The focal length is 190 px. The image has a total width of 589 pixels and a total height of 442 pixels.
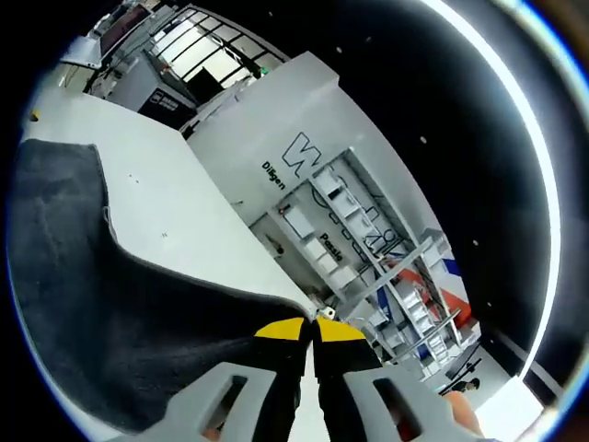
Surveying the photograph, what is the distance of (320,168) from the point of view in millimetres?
2261

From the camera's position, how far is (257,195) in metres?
2.630

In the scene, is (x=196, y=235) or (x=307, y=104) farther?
(x=307, y=104)

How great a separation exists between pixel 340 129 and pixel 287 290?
2426 mm

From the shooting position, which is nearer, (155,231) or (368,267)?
(155,231)

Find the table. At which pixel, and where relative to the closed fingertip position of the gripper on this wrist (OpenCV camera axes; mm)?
[166, 212], offset (-428, -109, 340)

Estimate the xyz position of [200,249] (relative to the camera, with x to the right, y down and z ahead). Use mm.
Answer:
(-321, 57, 526)

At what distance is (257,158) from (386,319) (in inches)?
118.15

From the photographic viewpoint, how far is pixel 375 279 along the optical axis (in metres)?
2.780

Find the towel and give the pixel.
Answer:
(101, 313)

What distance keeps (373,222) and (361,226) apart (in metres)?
0.544

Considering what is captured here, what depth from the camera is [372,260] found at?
2134mm

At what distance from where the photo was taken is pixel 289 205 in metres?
2.435

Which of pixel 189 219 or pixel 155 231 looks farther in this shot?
pixel 189 219

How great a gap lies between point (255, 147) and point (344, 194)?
1410 mm

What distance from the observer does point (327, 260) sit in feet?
7.938

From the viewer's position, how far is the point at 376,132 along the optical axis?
250.4 centimetres

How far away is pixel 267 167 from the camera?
101.56 inches

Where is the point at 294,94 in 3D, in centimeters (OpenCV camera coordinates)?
(-17.5, -192.7, 226.8)
